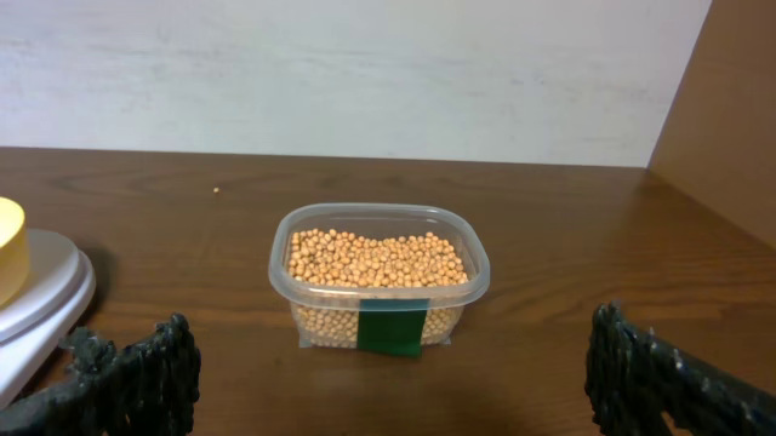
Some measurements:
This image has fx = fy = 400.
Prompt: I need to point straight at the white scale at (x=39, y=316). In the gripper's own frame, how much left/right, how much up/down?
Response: left 23.5cm, down 10.1cm

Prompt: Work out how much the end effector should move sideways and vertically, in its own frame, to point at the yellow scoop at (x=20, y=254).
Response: left 24.8cm, down 6.3cm

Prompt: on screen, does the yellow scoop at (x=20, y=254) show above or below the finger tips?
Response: above

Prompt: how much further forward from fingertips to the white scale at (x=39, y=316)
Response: 13.8cm

